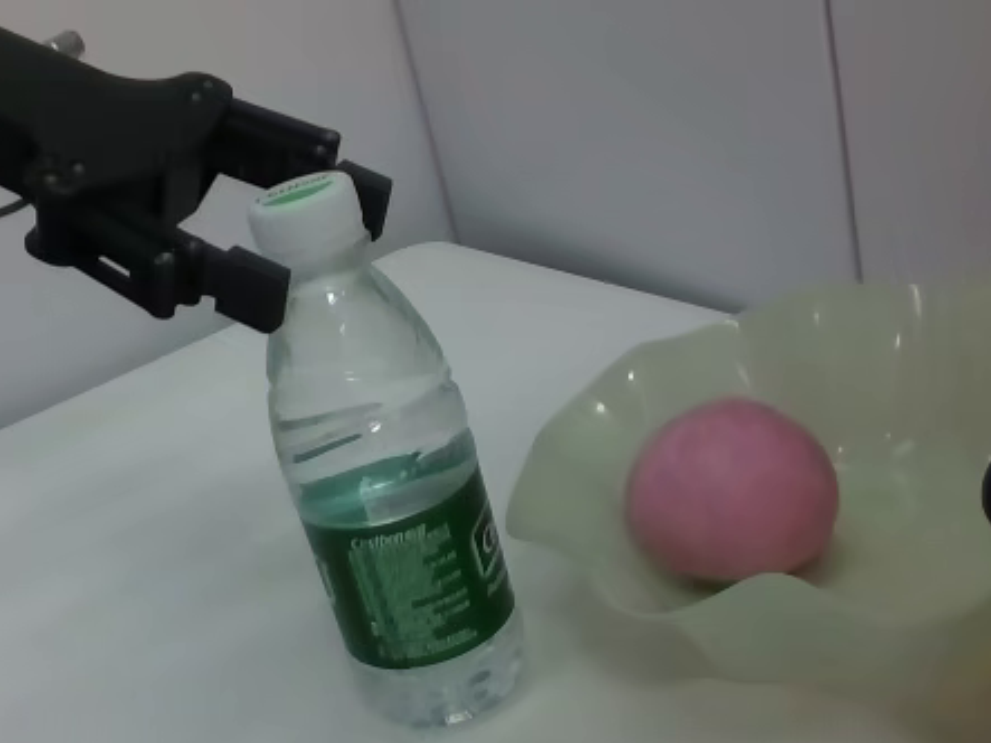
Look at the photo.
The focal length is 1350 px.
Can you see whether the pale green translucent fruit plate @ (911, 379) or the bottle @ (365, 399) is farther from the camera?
the pale green translucent fruit plate
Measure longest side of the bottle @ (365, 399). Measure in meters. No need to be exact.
0.18 m
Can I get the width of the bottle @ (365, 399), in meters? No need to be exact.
0.06 m
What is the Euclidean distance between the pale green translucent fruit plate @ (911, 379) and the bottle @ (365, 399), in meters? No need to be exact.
0.22 m
